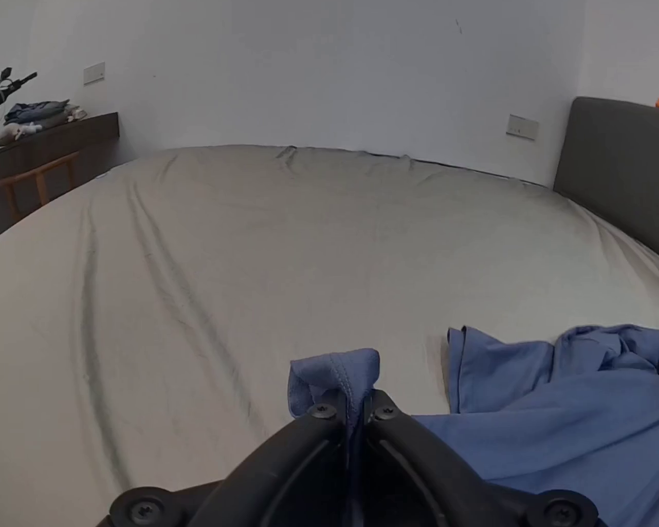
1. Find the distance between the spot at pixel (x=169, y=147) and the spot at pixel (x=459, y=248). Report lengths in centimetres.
137.2 cm.
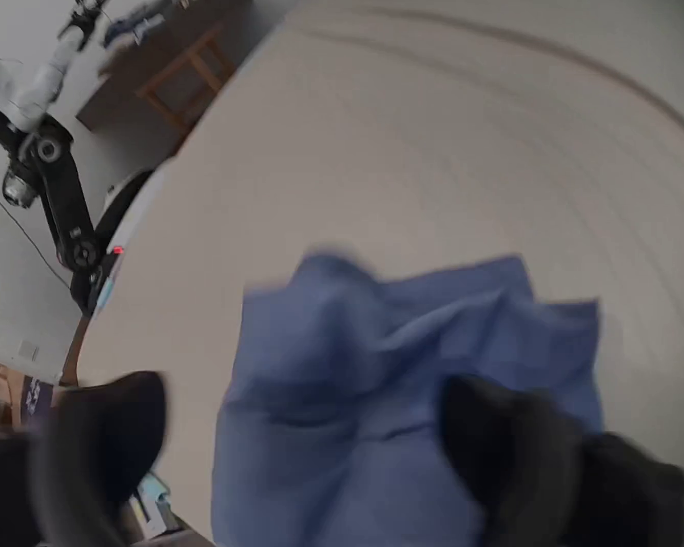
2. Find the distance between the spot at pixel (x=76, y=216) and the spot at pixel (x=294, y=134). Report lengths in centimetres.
85.0 cm.
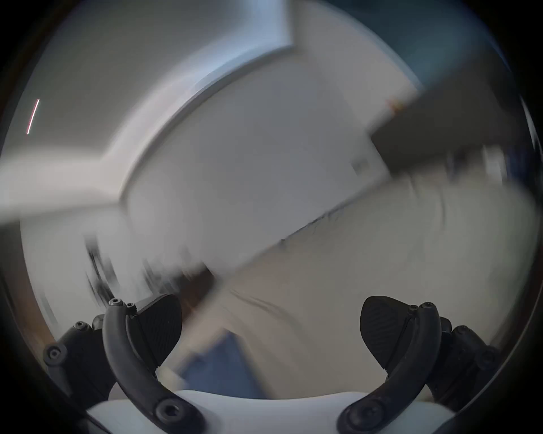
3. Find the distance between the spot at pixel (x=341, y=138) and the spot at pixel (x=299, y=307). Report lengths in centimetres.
147.7 cm.
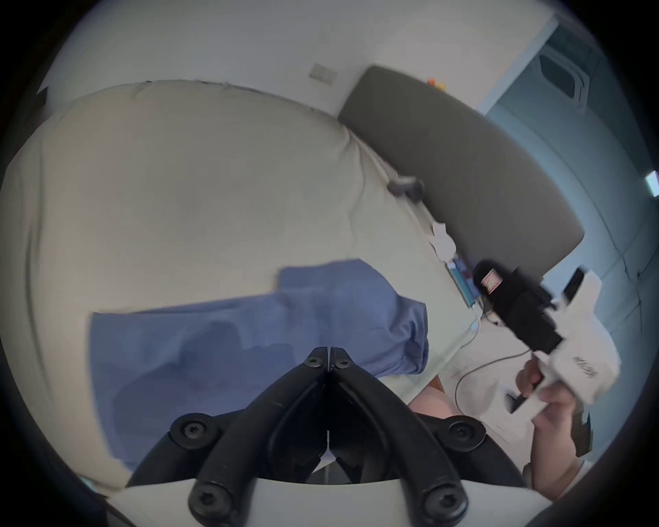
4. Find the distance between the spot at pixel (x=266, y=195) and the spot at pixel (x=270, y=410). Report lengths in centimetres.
33.4 cm.
